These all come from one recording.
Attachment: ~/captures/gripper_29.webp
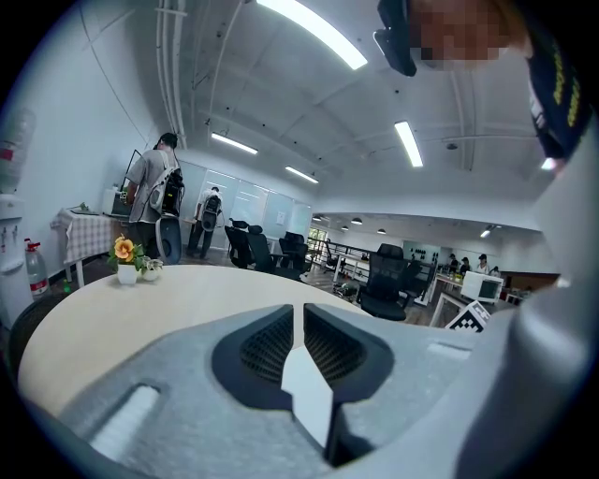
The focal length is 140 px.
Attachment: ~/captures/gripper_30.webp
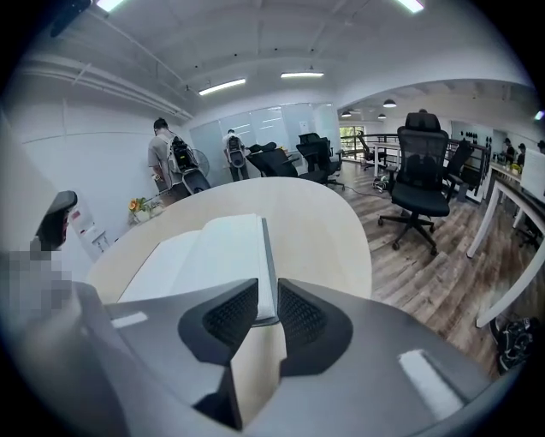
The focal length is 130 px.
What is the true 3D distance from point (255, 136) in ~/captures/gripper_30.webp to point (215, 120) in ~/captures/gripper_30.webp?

approx. 1.46m

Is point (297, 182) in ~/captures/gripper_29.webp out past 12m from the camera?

no

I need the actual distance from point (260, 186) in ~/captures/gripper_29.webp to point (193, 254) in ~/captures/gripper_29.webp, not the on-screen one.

approx. 2.96m

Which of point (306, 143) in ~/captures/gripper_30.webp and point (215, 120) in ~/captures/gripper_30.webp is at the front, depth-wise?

point (306, 143) in ~/captures/gripper_30.webp

